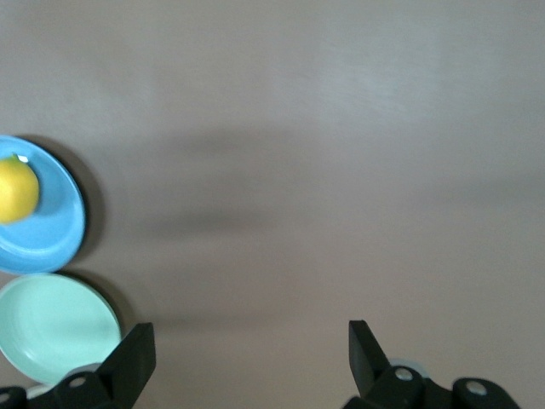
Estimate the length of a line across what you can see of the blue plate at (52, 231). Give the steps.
Physical size ≈ 16.9 cm
Edges: (42, 149), (42, 272)
Apparent size = 272 − 149 = 123 px
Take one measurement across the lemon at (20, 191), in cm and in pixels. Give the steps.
Physical size ≈ 8.1 cm
Edges: (20, 157), (20, 220)
Apparent size = 220 − 157 = 63 px
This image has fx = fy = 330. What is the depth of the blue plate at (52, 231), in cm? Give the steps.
Distance from the camera = focal length × physical size / apparent size = 330 × 16.9 / 123 = 45.3 cm
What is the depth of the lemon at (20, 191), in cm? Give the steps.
Distance from the camera = focal length × physical size / apparent size = 330 × 8.1 / 63 = 42.4 cm
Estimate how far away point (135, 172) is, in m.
0.44
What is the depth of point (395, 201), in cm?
42.8
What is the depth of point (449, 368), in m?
0.49
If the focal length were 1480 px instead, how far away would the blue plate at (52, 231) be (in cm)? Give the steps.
Distance from the camera = focal length × physical size / apparent size = 1480 × 16.9 / 123 = 203.3 cm
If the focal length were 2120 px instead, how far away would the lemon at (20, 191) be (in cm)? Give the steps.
Distance from the camera = focal length × physical size / apparent size = 2120 × 8.1 / 63 = 272.6 cm
